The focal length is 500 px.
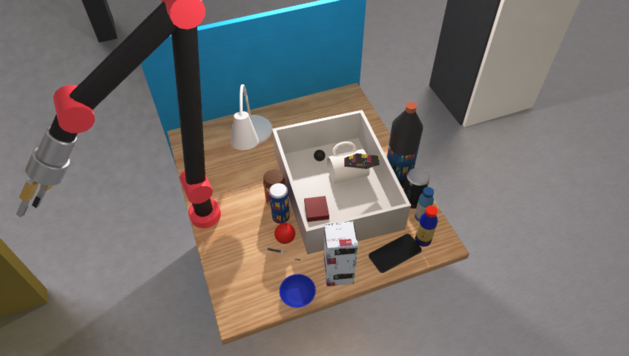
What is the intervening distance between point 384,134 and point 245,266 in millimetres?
670

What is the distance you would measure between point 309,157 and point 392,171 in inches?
12.43

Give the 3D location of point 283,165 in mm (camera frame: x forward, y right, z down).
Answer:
(1494, -92, -37)

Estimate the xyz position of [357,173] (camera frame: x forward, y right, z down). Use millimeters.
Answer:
(1536, 131, -13)

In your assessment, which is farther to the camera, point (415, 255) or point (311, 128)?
point (311, 128)

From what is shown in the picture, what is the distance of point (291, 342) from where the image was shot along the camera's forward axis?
2.011 metres

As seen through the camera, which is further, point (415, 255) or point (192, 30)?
point (415, 255)

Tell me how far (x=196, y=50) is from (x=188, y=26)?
0.238ft

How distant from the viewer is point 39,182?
110.4 centimetres

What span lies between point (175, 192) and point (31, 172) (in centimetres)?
140.9

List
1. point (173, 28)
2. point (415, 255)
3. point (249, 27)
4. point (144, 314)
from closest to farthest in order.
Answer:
point (173, 28), point (415, 255), point (249, 27), point (144, 314)

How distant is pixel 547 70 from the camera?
265.4cm

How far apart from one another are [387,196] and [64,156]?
2.941 ft

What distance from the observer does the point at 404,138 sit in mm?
1391

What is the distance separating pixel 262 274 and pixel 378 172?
485mm

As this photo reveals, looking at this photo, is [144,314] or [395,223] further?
[144,314]

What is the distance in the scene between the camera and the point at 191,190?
4.396 feet

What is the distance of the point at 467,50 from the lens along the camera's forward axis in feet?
8.235

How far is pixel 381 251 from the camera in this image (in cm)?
141.2

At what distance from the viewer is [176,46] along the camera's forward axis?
1.039 meters

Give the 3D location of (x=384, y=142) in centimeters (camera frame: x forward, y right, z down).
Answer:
(169.2, 23.8, -12.0)

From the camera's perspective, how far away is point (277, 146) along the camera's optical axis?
153.2 cm

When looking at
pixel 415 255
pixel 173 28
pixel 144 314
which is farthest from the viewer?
pixel 144 314
